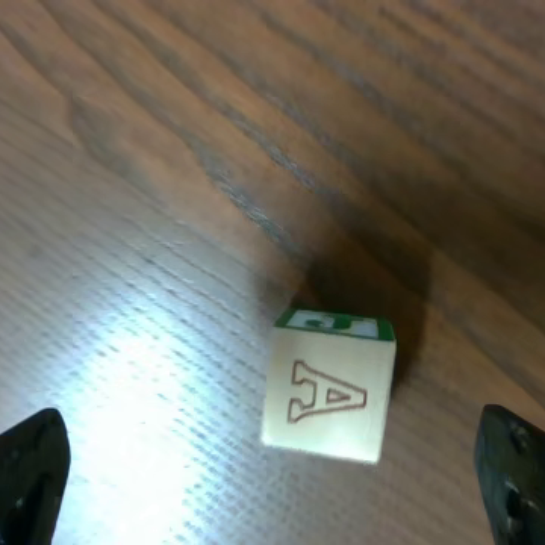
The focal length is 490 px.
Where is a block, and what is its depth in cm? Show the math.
Location: (332, 348)
Opposite edges: (266, 375), (389, 392)
Span in the image = sqrt((389 - 266)^2 + (392 - 375)^2) = 124 px
True span ≈ 3.0 cm
Distance from the camera = focal length * true span / span in the image = 490 * 3.0 / 124 = 11.9 cm
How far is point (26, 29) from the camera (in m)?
0.15
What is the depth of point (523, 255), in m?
0.14
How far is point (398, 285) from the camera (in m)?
0.14
